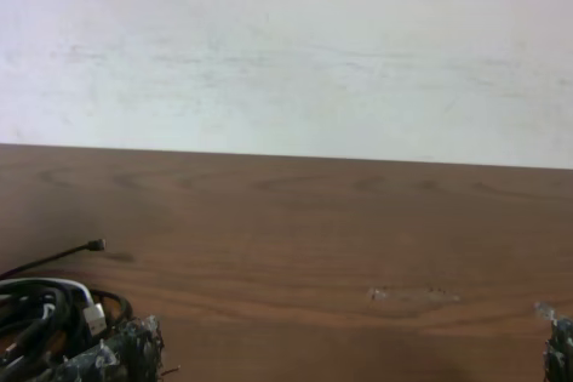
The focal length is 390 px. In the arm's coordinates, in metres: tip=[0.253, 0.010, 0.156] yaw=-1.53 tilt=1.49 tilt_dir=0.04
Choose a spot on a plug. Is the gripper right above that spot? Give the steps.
Plug: at (95, 311)
Where the gripper would land: below the image
Error right in the image ≈ -0.197 m
Error up in the image ≈ 0.166 m
Image right, in the arm's axes = (cos(yaw), sin(yaw)) = (cos(-1.53), sin(-1.53)) = (0.041, -0.999)
Image up, in the arm's axes = (-sin(yaw), cos(yaw)) = (0.999, 0.041)
Move = error right × image right + error up × image up = -0.197 × (0.041, -0.999) + 0.166 × (0.999, 0.041) = (0.158, 0.204) m
Target = tip + move = (0.253, 0.010) + (0.158, 0.204) = (0.411, 0.214) m
Distance to move = √(0.158² + 0.204²) = 0.258 m
Lined up (within 0.02 m)? 0.258 ≥ 0.02, so no
